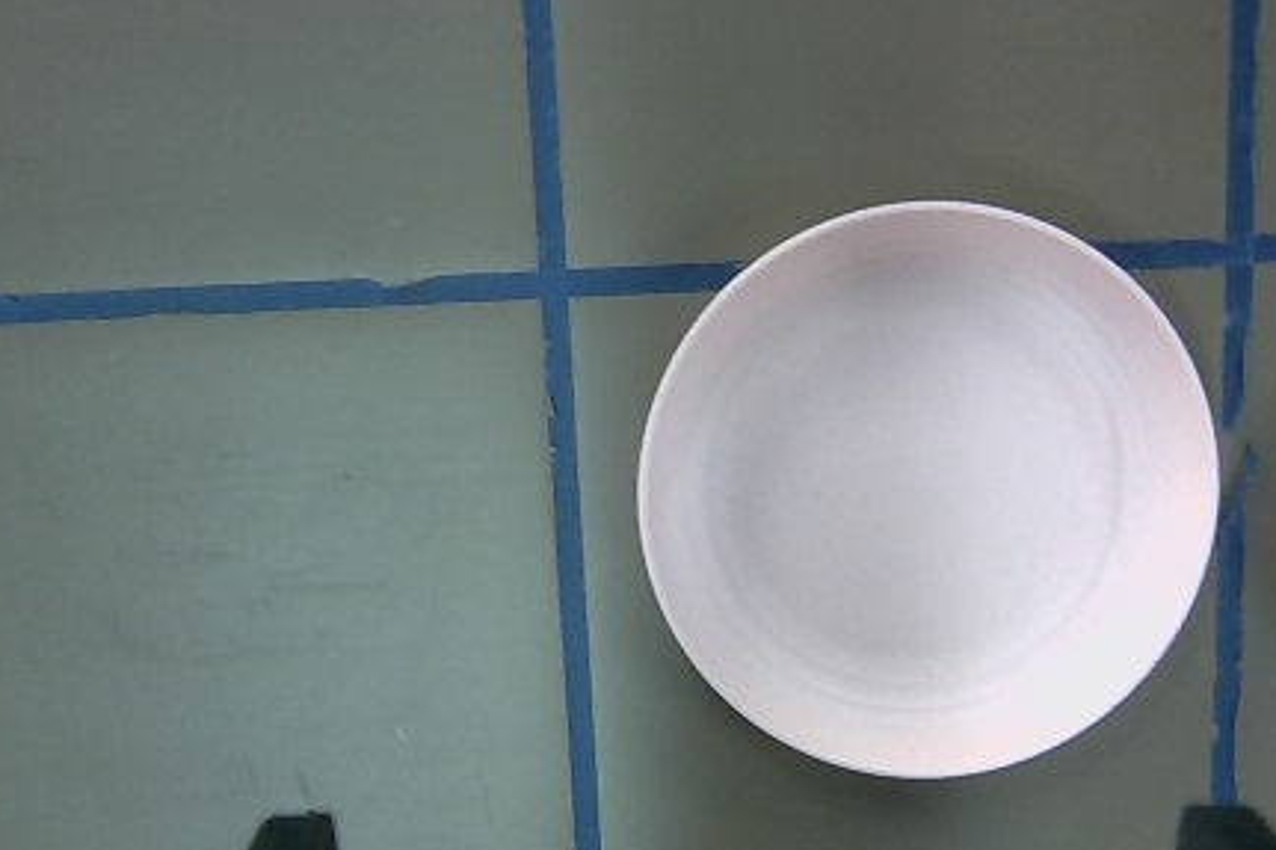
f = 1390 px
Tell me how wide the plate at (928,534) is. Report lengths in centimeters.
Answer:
19.4 centimeters
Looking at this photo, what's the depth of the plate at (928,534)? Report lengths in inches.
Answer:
19.1 inches
